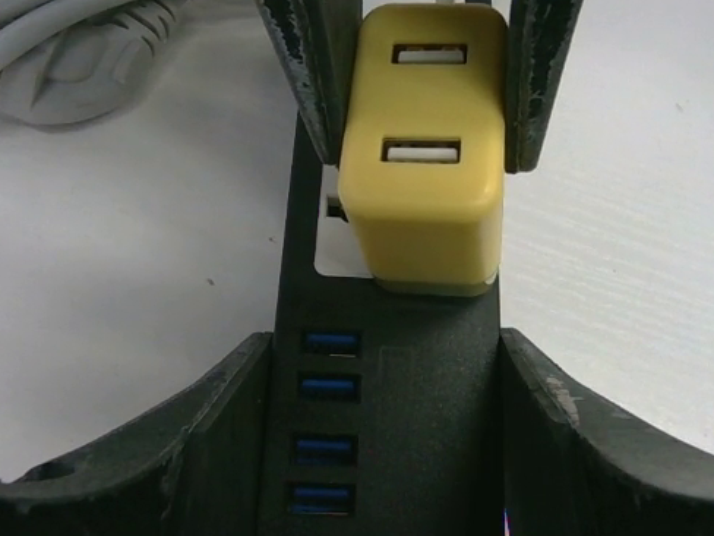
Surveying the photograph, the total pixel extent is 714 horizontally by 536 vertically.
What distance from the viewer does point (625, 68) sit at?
0.701 feet

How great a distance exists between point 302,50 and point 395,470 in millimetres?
80

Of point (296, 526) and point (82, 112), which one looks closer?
point (296, 526)

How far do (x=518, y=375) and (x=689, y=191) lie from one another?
0.379 feet

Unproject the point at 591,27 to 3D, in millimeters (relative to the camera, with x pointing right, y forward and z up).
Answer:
(85, 221, 86)

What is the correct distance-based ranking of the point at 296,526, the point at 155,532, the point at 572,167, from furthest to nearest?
the point at 572,167 > the point at 296,526 > the point at 155,532

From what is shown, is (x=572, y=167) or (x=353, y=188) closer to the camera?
(x=353, y=188)

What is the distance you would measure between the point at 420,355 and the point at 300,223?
0.132ft

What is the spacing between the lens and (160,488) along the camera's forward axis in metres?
0.073

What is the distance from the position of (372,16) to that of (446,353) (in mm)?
68

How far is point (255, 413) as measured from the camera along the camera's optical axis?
0.121m

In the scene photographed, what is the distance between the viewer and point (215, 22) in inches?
8.44

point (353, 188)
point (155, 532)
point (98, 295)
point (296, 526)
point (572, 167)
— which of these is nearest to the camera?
point (155, 532)

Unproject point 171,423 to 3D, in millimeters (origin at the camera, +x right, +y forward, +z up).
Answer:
(-26, 92, -22)

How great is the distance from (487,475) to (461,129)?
69 millimetres

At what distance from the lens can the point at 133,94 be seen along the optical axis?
0.201 m

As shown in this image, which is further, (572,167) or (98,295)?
(572,167)

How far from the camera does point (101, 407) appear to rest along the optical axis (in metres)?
0.160

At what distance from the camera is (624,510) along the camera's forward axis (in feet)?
0.215

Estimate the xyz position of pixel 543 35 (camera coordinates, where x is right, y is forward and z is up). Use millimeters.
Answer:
(25, 81, 30)

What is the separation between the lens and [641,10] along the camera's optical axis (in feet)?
0.740

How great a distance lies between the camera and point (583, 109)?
205 mm

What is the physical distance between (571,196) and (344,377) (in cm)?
10.0
